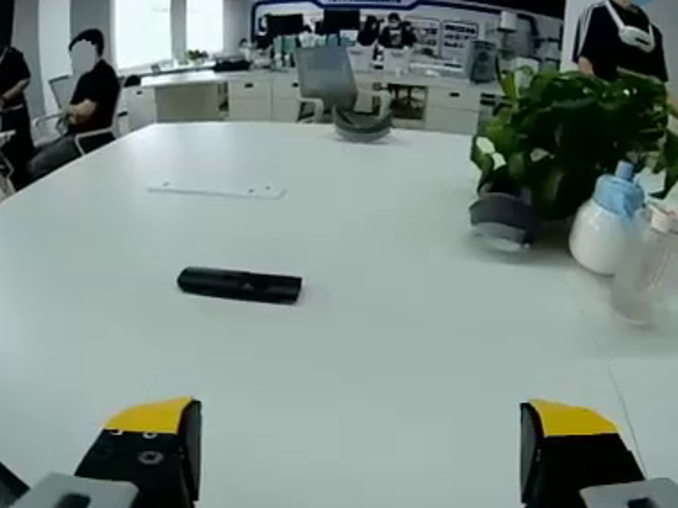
Query: When you look at this photo, can you tell me which of the two, the spot at pixel (x=275, y=100) or the spot at pixel (x=487, y=164), is positioned farther away from the camera that took it? Reply in plain English.
Result: Looks like the spot at pixel (x=275, y=100).
Query: Is the spot at pixel (x=595, y=200) nearer than 700 mm to the camera or not? Reply YES or NO.
Result: YES
Query: Compute the depth of the table at (x=382, y=396) in camera coordinates. Reply in plain English.
Result: Around 308 mm.
Query: Camera distance of the spot at pixel (x=286, y=364)? Reply in plain English.
Result: 340 mm from the camera.
Query: Estimate the distance from the camera to the spot at pixel (x=236, y=492). Reply in plain English.
Result: Depth: 226 mm.
Query: Camera-to-spot at pixel (x=50, y=191) range? Reply in plain English.
Result: About 721 mm from the camera.
Query: what is distance between the spot at pixel (x=50, y=191) and the table at (x=382, y=396)
Reply in plain English.
Result: It comes to 898 mm.
Query: Roughly how far is the spot at pixel (x=432, y=72) from the spot at pixel (x=487, y=164) in the actual scene? Reply in plain English.
Result: About 2927 mm apart.
